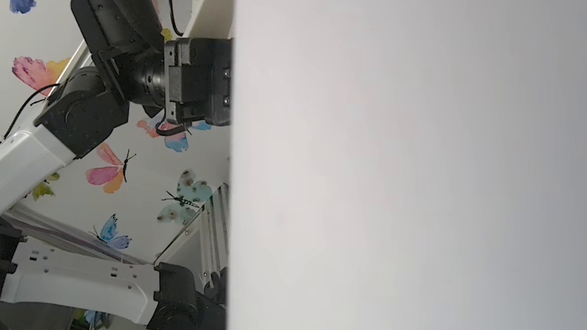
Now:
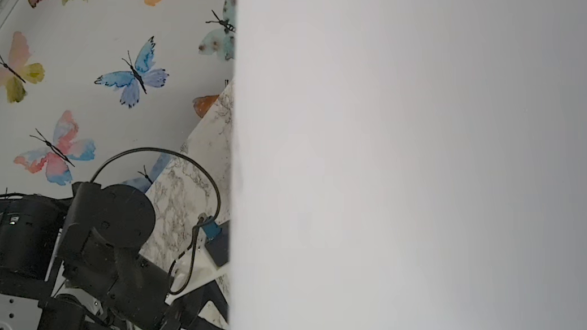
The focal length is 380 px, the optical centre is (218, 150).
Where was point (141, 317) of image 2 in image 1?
moved
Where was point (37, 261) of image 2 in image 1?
moved
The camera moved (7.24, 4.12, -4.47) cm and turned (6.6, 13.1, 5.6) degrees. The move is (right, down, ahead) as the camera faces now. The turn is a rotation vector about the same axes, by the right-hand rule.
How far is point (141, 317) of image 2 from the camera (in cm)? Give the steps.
Same point in image 1: it moved, so can't triangulate
Depth ≈ 35.6 cm
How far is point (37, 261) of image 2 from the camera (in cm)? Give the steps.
Same point in image 1: it moved, so can't triangulate
Depth ≈ 34.0 cm
